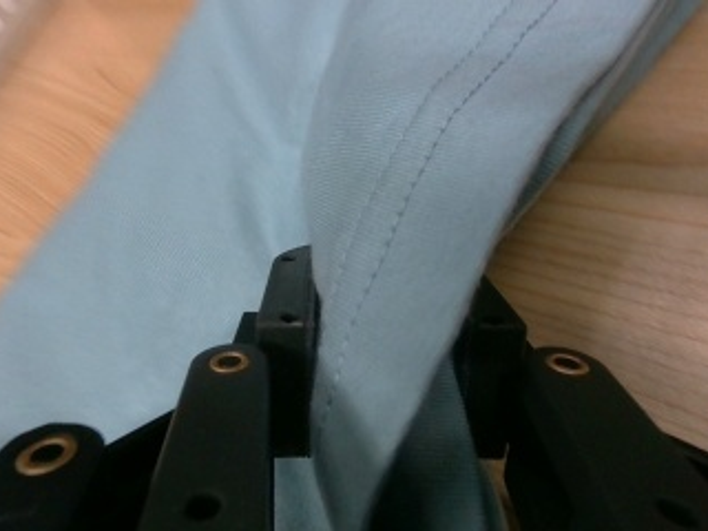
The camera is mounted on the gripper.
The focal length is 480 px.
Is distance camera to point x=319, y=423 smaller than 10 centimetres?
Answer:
Yep
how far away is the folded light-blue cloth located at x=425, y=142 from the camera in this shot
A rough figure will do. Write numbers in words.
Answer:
Eight centimetres
